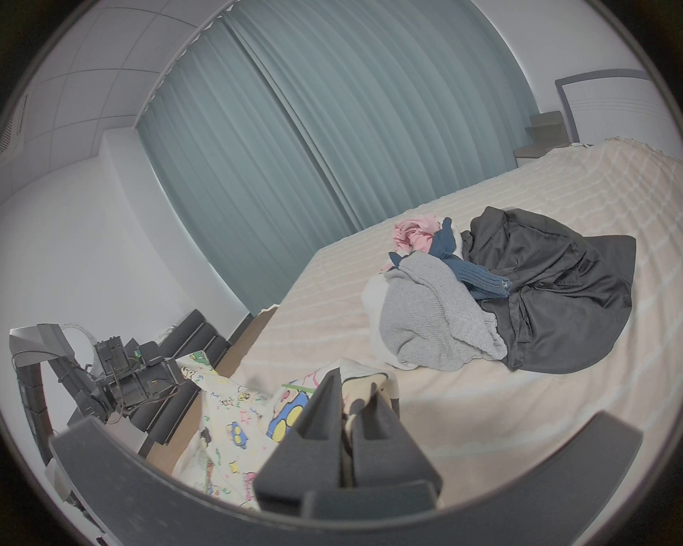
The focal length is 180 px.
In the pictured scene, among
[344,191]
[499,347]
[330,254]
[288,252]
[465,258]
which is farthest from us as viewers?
[288,252]

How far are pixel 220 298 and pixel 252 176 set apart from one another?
1.331 m

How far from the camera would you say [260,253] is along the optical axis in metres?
1.693

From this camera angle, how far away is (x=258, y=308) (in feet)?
6.797

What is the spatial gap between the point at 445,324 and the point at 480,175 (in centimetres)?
138.9

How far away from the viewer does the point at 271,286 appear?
1886 mm

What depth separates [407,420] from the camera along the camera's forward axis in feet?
0.635

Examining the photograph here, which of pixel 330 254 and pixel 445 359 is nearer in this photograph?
pixel 445 359

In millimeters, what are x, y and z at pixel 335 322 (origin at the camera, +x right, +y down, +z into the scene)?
(-16, 129, 470)

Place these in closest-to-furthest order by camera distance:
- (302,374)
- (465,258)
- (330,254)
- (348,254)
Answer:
(465,258)
(302,374)
(348,254)
(330,254)

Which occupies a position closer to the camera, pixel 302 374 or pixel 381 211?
pixel 302 374

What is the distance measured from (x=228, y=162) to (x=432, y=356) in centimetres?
182.3

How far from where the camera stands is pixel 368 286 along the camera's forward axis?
0.394 metres

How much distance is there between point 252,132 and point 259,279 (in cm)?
138.1

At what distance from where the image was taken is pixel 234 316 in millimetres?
1901

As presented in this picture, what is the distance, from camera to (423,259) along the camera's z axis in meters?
0.299

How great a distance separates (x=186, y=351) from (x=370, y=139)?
2.290 m

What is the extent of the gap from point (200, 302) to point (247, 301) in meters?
0.545

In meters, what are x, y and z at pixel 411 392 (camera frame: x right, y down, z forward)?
(0.100, 0.169, 0.224)

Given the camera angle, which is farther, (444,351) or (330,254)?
(330,254)

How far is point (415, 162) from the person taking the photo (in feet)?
3.542

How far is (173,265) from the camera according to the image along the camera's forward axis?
55.85 inches

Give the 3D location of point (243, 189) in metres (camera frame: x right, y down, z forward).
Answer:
(-0.832, -0.710, 1.378)
